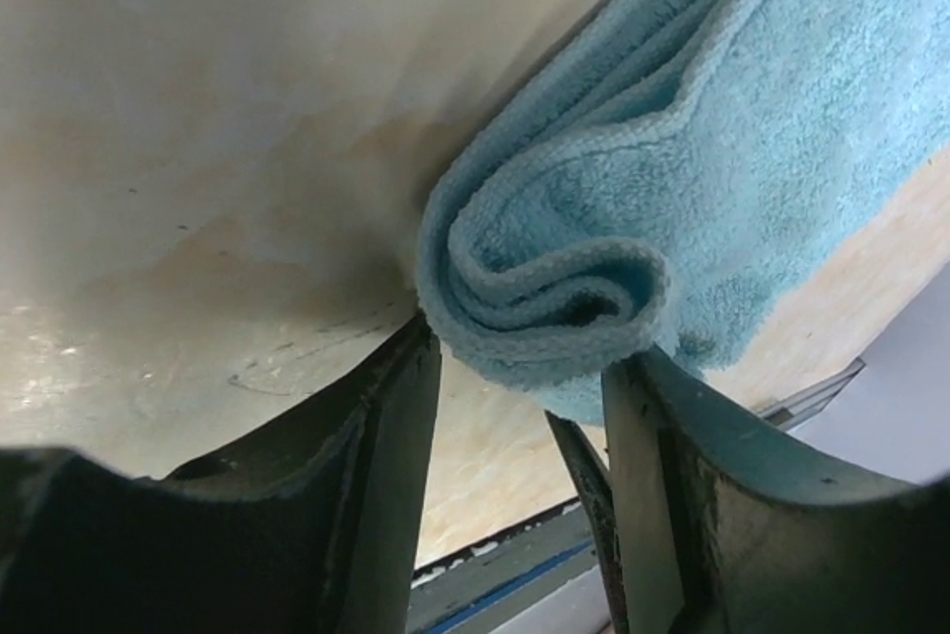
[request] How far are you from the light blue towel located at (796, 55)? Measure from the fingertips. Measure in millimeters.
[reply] Something like 80 millimeters.
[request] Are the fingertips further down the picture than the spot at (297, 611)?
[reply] No.
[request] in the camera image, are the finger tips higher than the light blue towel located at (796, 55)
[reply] No.
